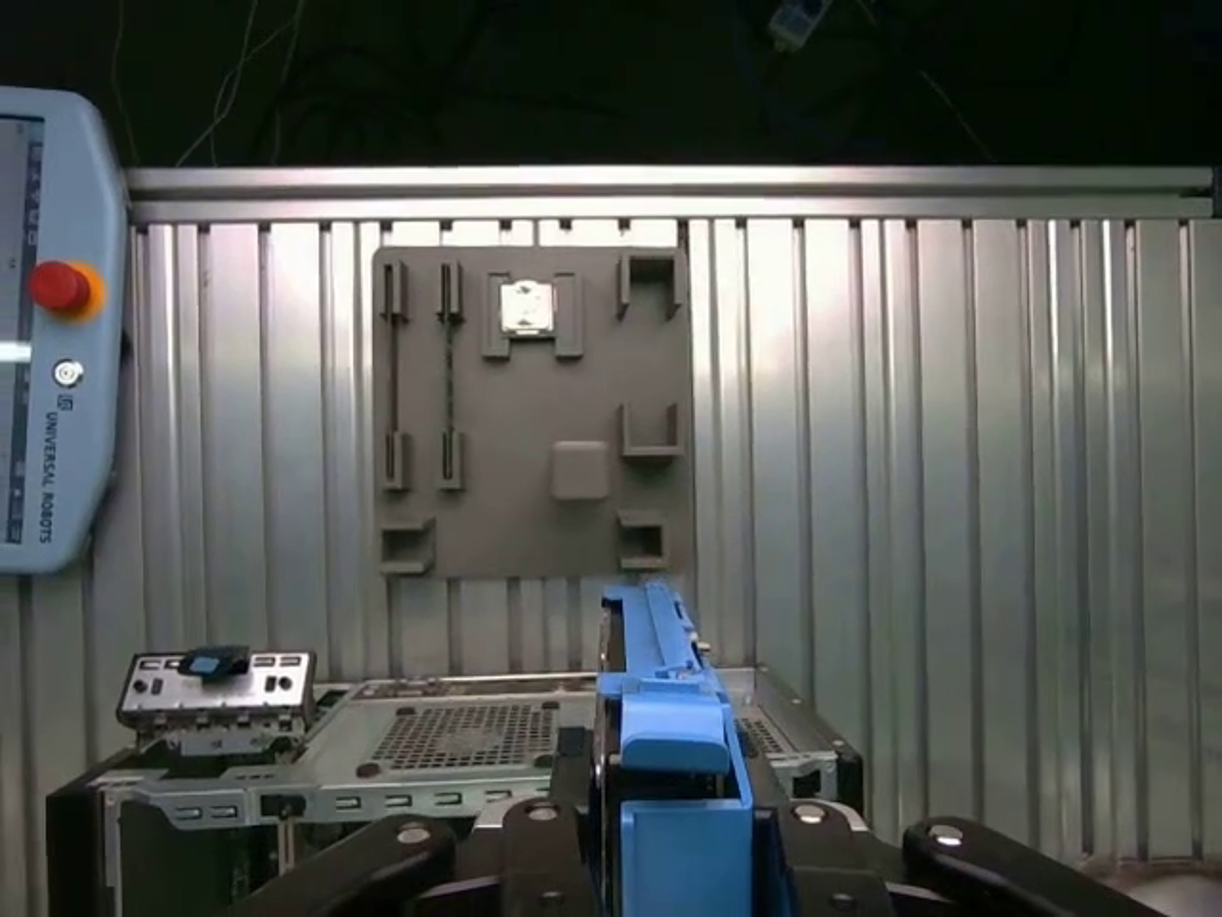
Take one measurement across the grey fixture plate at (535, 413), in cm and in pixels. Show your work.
Real size ≈ 21.5 cm
Opposite edges: (531, 249), (531, 575)
Apparent size = 575 − 249 = 326 px
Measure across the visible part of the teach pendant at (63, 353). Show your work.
Real size ≈ 28.9 cm
Opposite edges: (63, 92), (63, 566)
Apparent size = 566 − 92 = 474 px
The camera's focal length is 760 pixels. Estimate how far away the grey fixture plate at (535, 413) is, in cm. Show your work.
Depth = focal length × real size ÷ apparent size = 760 × 21.5 ÷ 326 = 50.1 cm
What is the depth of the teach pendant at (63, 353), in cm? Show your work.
Depth = focal length × real size ÷ apparent size = 760 × 28.9 ÷ 474 = 46.3 cm
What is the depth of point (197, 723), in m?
0.37
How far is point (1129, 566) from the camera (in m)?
0.53
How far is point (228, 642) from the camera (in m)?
0.50
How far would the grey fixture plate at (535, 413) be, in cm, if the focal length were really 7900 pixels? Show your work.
Depth = focal length × real size ÷ apparent size = 7900 × 21.5 ÷ 326 = 521.0 cm
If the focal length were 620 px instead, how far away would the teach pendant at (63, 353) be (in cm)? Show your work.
Depth = focal length × real size ÷ apparent size = 620 × 28.9 ÷ 474 = 37.8 cm
